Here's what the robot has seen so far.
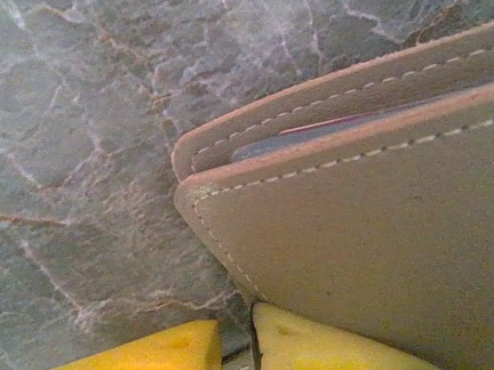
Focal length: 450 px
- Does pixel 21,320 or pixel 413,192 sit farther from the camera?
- Pixel 21,320, I'd say.
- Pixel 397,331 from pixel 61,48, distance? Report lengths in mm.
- Close to 74 millimeters.
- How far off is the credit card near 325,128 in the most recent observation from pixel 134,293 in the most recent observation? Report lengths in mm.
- roughly 48 millimeters
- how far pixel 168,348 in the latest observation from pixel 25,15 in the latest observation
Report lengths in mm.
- Around 57 millimeters.
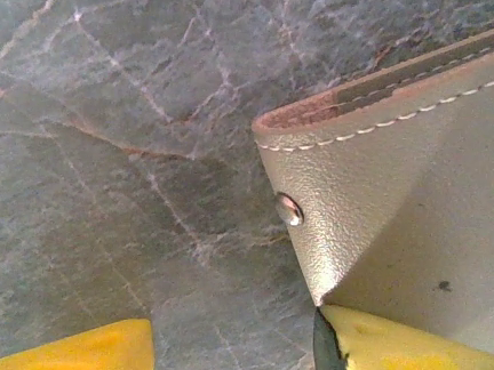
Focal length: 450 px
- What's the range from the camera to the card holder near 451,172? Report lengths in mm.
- Looks like 72 millimeters.
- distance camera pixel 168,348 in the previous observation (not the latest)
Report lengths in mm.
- 74 millimeters, roughly.
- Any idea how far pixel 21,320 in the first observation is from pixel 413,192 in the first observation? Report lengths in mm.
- Around 73 millimeters, point to point.
